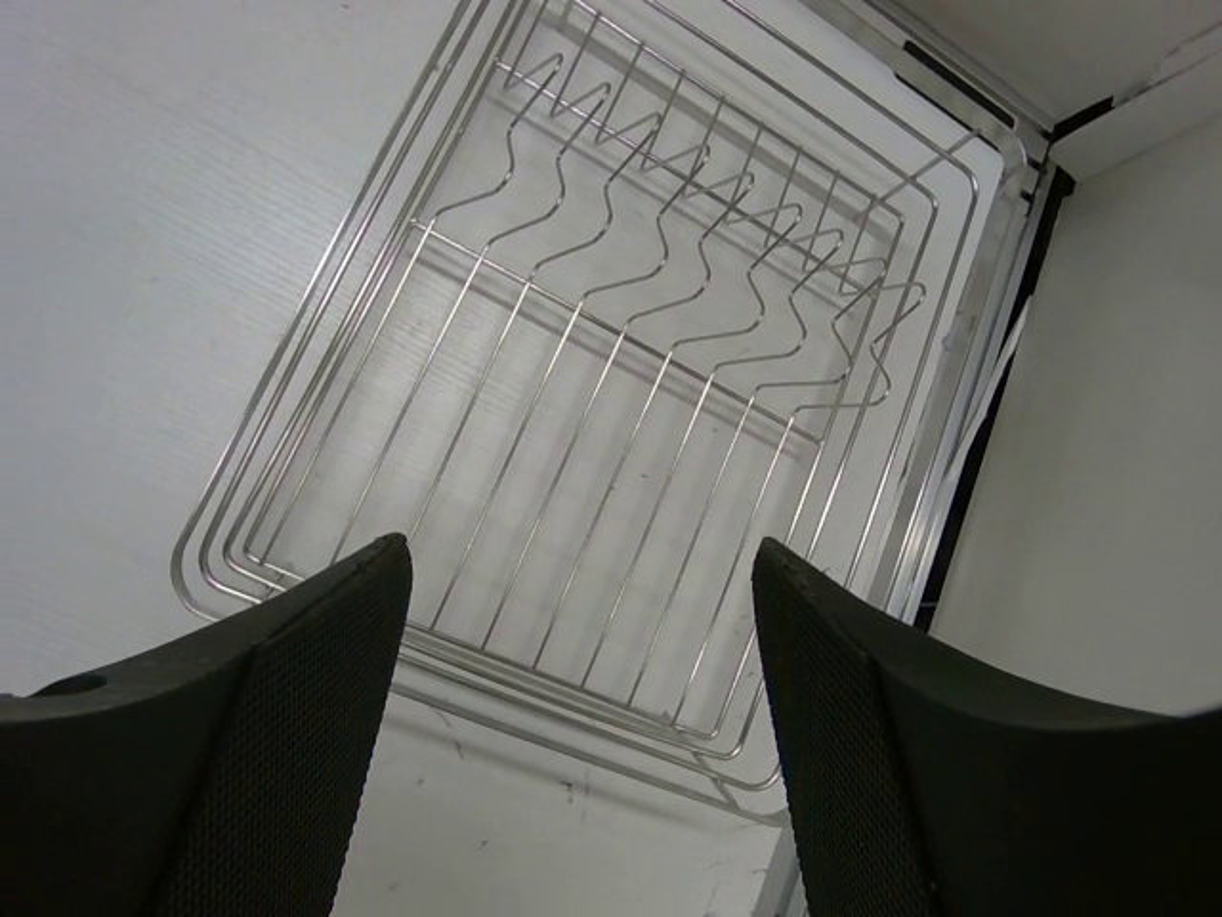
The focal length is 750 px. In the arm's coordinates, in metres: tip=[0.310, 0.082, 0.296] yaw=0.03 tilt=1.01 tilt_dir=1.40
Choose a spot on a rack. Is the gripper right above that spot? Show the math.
Rack: pixel (611, 423)
Where the gripper would land: (444, 541)
Error right in the picture ≈ 0.097 m
Error up in the picture ≈ 0.071 m
Picture right, in the arm's axes = (cos(yaw), sin(yaw)) = (cos(0.03), sin(0.03)) = (1.000, 0.030)
Picture up, in the arm's axes = (-sin(yaw), cos(yaw)) = (-0.030, 1.000)
Move = error right × picture right + error up × picture up = 0.097 × (1.000, 0.030) + 0.071 × (-0.030, 1.000) = (0.095, 0.074) m
Target = tip + move = (0.310, 0.082) + (0.095, 0.074) = (0.405, 0.156) m
Length of the move = √(0.095² + 0.074²) = 0.120 m
Lined up (within 0.02 m)? 0.120 ≥ 0.02, so no
